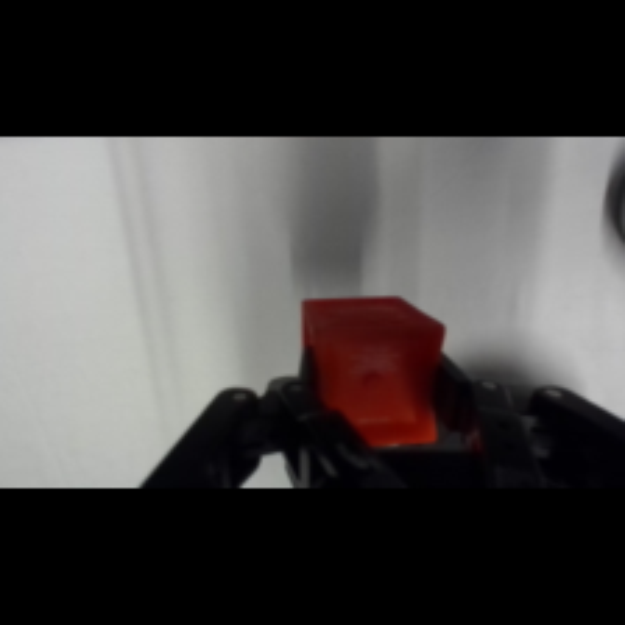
Input: At what distance from the camera does the red cube seen at <372, 366> appear, in inches? A rough figure will do. Spell it out.
Output: five inches
Input: Say whether the spot at pixel <417, 168> is located less than 5.2 inches from the camera that shot this.
Output: no
Input: How far off is the spot at pixel <288, 177> from whoever took this picture, in inches? A rough figure will do. Spell it out.
Output: ten inches
